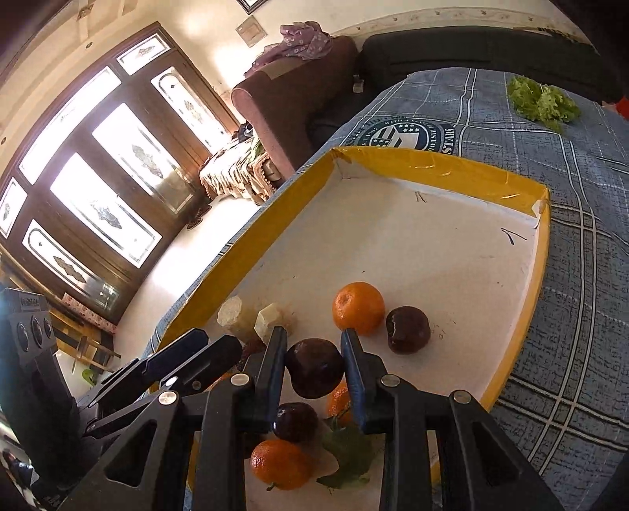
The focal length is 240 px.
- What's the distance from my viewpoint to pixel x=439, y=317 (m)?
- ~0.141 m
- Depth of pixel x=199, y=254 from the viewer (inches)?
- ~80.2 in
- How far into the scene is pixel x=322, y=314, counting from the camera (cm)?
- ~18.4 cm
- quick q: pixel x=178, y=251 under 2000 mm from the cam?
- No
